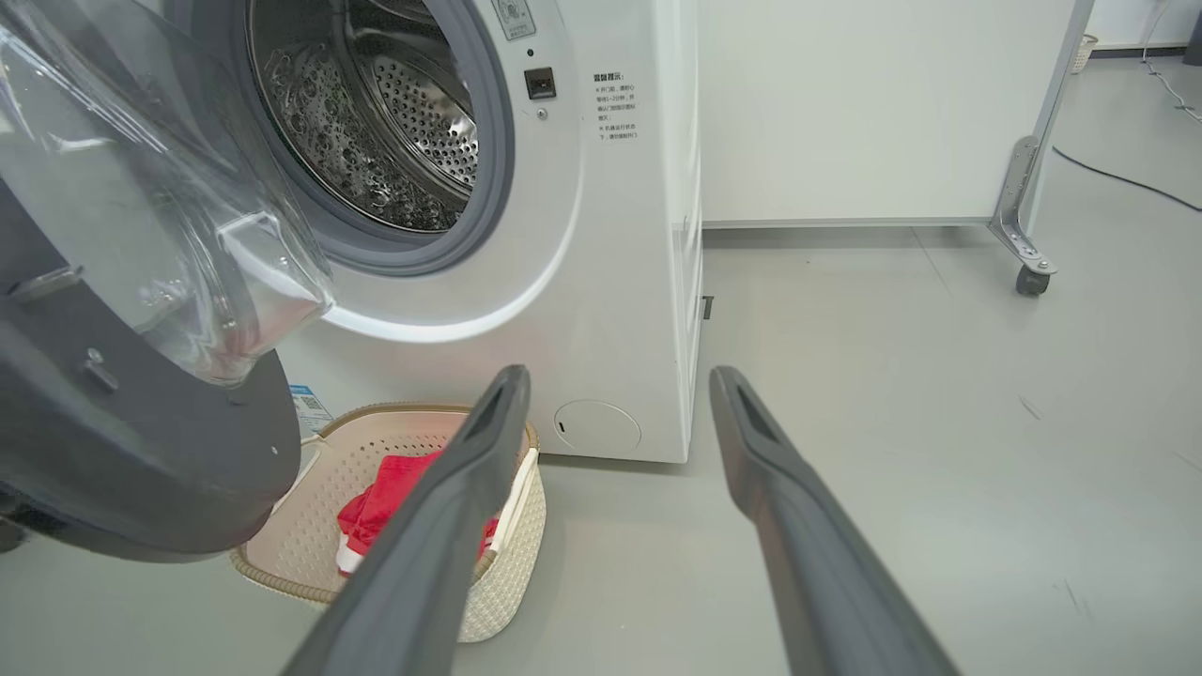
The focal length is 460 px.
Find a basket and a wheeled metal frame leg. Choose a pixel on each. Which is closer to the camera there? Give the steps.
Basket: at (285, 557), depth ≈ 47.5 cm
Wheeled metal frame leg: at (1037, 270), depth ≈ 77.1 cm
Comparison: 47.5 < 77.1
Closer: basket
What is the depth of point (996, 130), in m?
0.785
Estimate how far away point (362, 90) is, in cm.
75.8
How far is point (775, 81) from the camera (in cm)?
81.5
